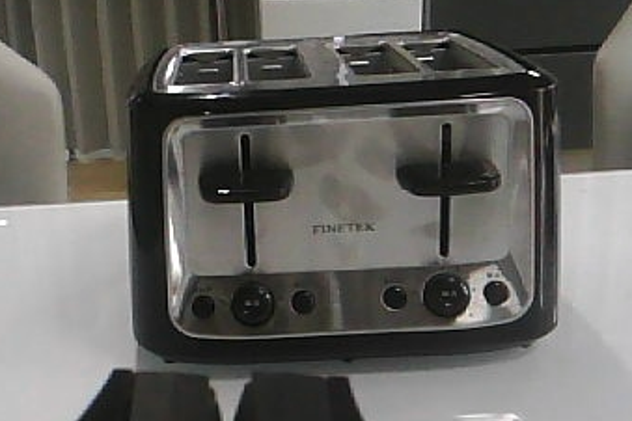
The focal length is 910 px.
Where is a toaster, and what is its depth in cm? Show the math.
Position in the image: (343, 198)
Edge pixels: (130, 205), (556, 189)
Size in the image = √((556 − 130)² + (205 − 189)²) = 426 px
True size ≈ 24.7 cm
Distance from the camera = focal length × true size / size in the image = 910 × 24.7 / 426 = 52.8 cm
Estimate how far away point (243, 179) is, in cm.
51.7
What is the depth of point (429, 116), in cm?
51.2
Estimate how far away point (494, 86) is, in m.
0.512
